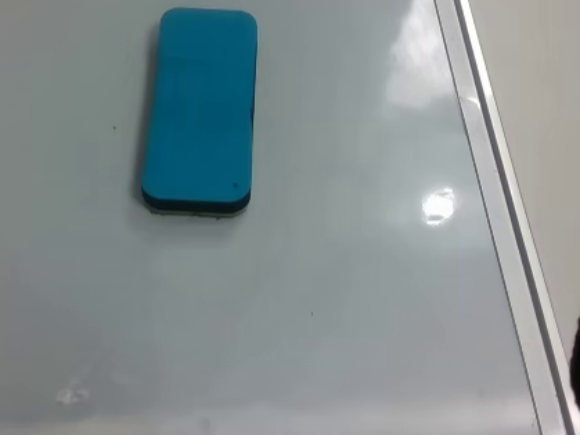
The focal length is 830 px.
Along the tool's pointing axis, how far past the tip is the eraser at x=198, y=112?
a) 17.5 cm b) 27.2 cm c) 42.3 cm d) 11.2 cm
b) 27.2 cm
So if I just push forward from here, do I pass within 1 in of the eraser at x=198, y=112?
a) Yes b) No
b) No
